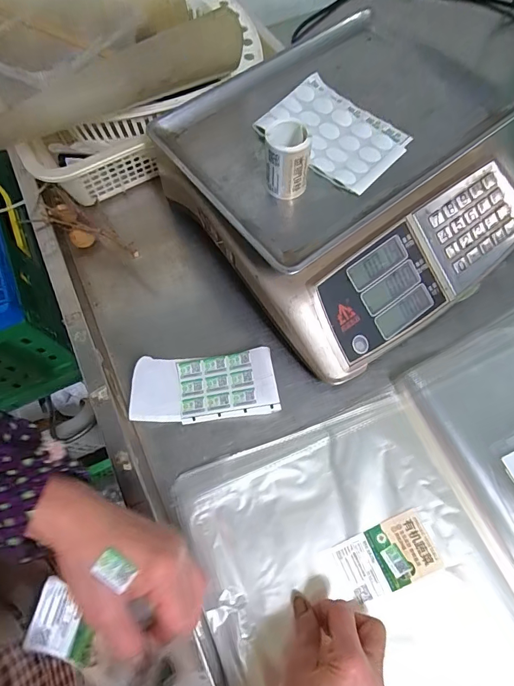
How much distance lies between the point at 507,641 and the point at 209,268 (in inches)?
18.80

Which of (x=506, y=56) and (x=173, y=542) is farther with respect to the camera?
(x=506, y=56)

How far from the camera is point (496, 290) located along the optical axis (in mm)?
492

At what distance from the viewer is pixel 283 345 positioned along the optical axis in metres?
0.474

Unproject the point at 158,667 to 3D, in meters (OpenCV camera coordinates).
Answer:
(-0.068, 0.224, 0.281)

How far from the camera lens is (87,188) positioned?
500 millimetres

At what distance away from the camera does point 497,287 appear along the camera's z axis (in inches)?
19.39

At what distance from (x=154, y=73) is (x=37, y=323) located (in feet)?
1.041

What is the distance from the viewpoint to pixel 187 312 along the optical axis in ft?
1.648

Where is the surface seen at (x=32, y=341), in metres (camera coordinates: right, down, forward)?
(-0.290, -0.002, 0.526)

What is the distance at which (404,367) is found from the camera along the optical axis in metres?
0.454

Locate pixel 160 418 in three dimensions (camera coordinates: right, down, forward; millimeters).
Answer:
(-101, 79, 429)

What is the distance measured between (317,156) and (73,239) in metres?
0.307

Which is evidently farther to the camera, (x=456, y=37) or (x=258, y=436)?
(x=456, y=37)

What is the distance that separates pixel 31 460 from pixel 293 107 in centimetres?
44.1

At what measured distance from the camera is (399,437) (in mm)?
417

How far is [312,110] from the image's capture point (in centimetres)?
45.8

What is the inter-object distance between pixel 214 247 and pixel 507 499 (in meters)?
0.419

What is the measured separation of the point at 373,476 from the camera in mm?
406

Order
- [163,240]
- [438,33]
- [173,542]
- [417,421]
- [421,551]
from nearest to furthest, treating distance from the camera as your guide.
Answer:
1. [173,542]
2. [421,551]
3. [417,421]
4. [163,240]
5. [438,33]

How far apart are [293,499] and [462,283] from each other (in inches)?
11.86

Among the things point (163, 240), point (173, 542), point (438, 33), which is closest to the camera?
point (173, 542)

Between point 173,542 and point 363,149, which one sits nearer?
point 173,542
